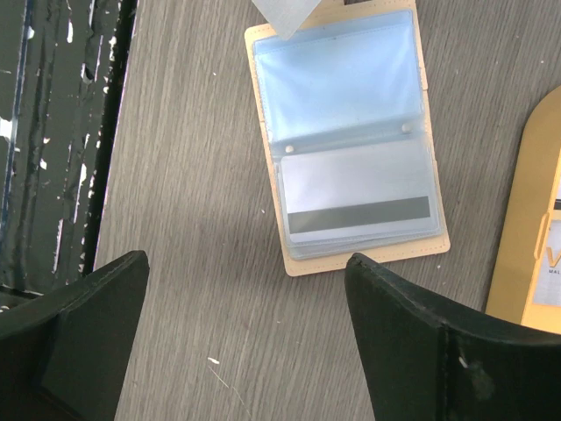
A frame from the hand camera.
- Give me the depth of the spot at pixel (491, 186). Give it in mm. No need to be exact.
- 247 millimetres
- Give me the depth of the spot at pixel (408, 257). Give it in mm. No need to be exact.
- 243 millimetres
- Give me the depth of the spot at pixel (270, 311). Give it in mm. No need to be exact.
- 256 millimetres
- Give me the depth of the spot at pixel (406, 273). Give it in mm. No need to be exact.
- 253 millimetres
